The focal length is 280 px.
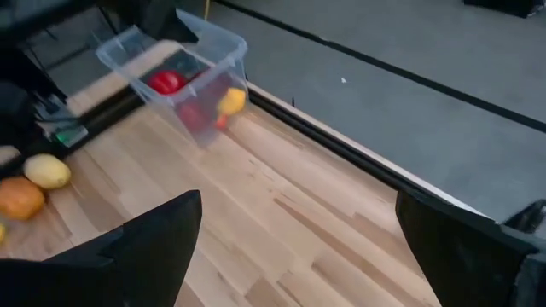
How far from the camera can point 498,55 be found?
6.107 ft

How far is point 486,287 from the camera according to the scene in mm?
68

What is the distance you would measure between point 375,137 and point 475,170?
510 millimetres

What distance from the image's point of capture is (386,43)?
2081 millimetres

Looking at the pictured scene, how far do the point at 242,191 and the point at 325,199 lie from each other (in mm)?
142

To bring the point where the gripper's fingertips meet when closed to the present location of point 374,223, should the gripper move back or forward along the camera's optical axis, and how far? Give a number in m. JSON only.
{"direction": "forward", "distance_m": 0.313}

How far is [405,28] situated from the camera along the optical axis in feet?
7.103

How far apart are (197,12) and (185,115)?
259.8 centimetres

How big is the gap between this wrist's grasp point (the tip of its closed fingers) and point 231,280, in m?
0.340

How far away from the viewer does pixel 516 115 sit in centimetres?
155.4

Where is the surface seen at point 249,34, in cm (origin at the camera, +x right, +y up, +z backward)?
(-24.4, 100.9, -233.5)

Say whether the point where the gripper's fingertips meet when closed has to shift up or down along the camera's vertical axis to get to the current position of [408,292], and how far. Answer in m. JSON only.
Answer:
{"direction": "down", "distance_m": 0.164}

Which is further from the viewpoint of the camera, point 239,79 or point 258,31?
point 258,31

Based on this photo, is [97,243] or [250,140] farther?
[250,140]

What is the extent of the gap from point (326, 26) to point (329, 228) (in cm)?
222.3

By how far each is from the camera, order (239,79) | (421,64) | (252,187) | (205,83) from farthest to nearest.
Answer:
(421,64), (239,79), (252,187), (205,83)

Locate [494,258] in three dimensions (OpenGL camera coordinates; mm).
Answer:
(51, -25, -65)

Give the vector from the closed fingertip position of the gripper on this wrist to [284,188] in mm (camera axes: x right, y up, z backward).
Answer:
(0, -40, -366)

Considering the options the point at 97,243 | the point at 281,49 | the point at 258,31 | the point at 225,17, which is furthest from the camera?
the point at 225,17

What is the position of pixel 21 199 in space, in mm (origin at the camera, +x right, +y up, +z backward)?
(-441, -78, -471)

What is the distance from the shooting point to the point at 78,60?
7.723ft

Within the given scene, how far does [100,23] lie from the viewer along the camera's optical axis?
8.661ft

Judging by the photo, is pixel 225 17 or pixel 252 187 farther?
pixel 225 17

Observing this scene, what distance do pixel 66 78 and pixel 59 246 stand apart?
2.331 meters

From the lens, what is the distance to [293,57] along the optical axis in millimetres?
2085

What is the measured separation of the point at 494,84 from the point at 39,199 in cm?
221.2

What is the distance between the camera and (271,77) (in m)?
1.975
